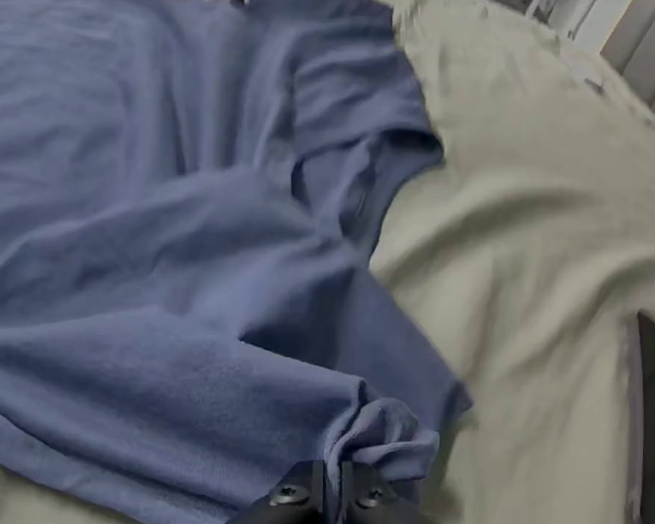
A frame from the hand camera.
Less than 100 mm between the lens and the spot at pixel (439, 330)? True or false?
False.
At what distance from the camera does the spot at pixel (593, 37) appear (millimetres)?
2349 mm.
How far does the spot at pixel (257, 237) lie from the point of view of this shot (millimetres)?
182 mm.
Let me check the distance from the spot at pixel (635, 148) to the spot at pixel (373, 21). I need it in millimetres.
391 mm.
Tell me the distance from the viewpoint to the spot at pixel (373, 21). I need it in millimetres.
418 mm.
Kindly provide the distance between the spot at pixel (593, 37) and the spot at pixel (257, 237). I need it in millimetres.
3315 mm.
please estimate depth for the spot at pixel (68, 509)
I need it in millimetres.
116 mm.
